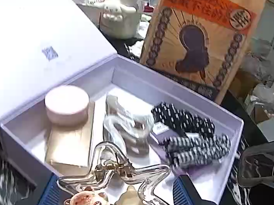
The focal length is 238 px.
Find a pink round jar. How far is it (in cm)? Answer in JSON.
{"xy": [67, 106], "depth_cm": 25.2}
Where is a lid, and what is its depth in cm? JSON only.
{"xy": [11, 28], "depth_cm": 27.4}
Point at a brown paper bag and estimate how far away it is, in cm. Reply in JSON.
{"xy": [204, 32], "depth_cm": 31.7}
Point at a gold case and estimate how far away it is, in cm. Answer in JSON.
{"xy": [69, 144], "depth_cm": 24.1}
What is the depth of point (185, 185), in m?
0.104
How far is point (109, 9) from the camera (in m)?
0.481
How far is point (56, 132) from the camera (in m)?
0.251
